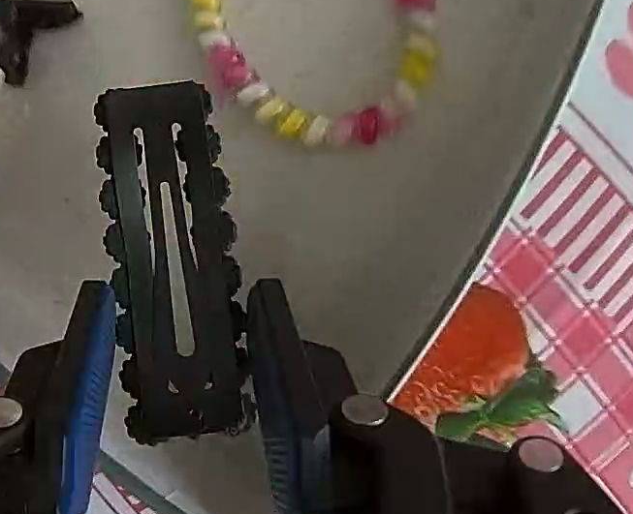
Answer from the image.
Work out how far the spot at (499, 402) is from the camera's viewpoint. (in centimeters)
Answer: 15.7 cm
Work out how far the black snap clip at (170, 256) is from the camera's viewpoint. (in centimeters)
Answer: 12.9 cm
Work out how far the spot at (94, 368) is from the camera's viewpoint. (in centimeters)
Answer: 9.5 cm
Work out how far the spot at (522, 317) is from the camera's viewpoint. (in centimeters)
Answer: 15.4 cm
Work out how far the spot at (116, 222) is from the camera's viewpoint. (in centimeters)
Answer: 12.2 cm
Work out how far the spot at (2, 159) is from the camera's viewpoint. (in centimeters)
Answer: 17.0 cm
